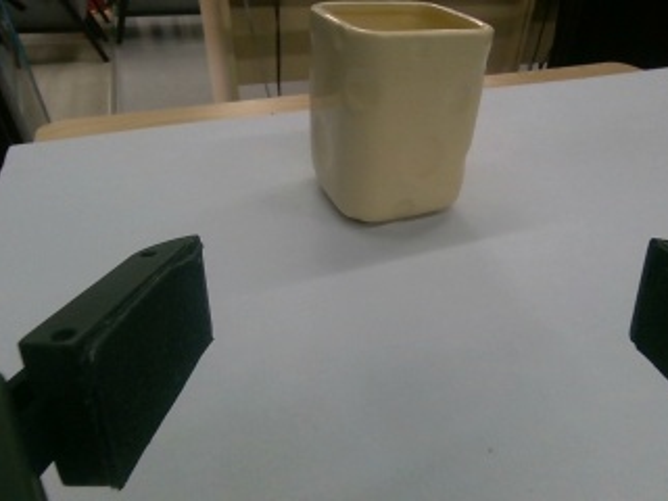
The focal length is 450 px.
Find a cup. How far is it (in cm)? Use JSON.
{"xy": [399, 51], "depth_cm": 21.1}
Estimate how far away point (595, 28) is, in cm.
135.6
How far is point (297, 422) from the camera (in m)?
0.170
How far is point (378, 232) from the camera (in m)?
0.270
